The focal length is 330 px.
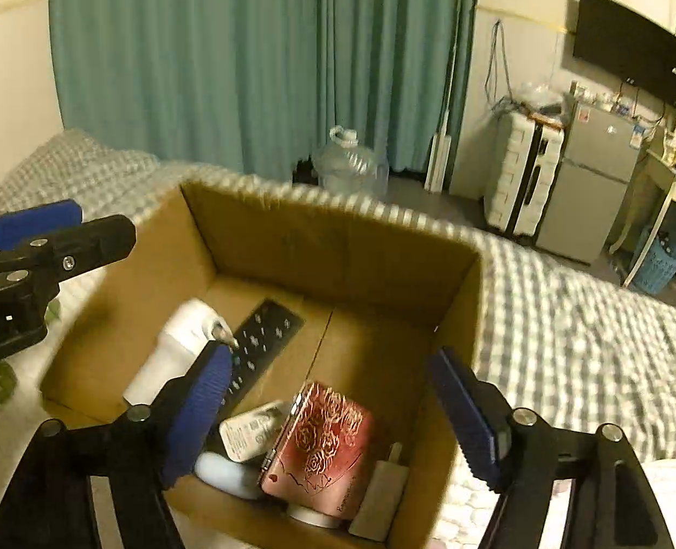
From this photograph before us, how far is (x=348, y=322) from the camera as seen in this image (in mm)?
277

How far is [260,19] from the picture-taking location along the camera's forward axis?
3.903 feet

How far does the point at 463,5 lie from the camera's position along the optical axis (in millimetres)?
1287

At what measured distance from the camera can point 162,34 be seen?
81.8 centimetres

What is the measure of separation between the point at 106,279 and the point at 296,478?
0.17 m

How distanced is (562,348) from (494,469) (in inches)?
10.40

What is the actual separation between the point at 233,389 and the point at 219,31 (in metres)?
1.37

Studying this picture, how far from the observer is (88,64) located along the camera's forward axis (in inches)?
24.70

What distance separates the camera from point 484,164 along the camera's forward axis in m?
1.80

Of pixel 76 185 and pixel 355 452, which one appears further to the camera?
pixel 76 185

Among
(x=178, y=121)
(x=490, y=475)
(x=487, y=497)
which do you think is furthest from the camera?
(x=178, y=121)

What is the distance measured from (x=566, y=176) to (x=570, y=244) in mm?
378

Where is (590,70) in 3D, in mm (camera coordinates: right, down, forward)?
(1355, -1057, 1142)

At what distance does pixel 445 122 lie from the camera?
1772mm

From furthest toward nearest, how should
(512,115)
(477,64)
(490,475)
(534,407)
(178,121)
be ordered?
(477,64) > (512,115) > (178,121) > (534,407) > (490,475)

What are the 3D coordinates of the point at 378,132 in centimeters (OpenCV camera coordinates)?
(25.9, -90.0, 198.5)

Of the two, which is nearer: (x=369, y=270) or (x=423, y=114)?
(x=369, y=270)

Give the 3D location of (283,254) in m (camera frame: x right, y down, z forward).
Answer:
(-0.042, -0.015, 0.257)

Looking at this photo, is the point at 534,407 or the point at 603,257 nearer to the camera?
the point at 534,407

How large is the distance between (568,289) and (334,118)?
2.01 meters

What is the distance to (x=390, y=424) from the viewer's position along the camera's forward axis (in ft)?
0.71

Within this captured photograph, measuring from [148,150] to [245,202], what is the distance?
3.523 feet

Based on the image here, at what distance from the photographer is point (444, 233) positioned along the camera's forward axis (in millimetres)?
196
